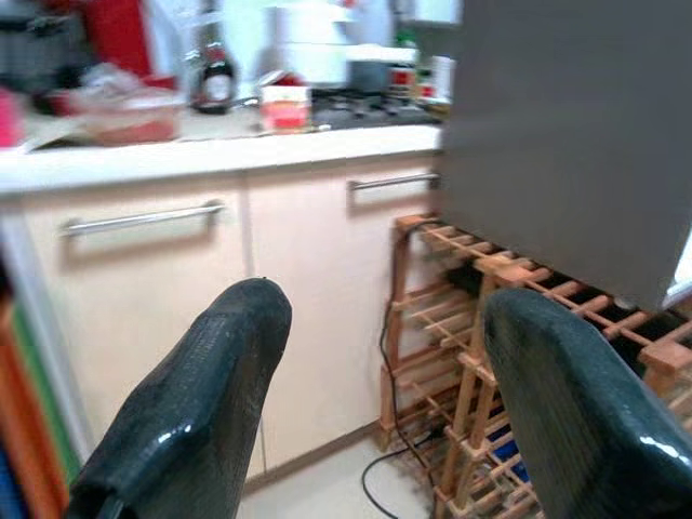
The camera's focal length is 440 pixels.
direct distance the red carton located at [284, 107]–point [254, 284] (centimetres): 57.4
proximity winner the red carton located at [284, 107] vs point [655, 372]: point [655, 372]
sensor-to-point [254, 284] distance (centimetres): 10.0
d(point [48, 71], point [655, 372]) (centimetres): 109.9
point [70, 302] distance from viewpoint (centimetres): 55.5
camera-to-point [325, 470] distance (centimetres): 98.7
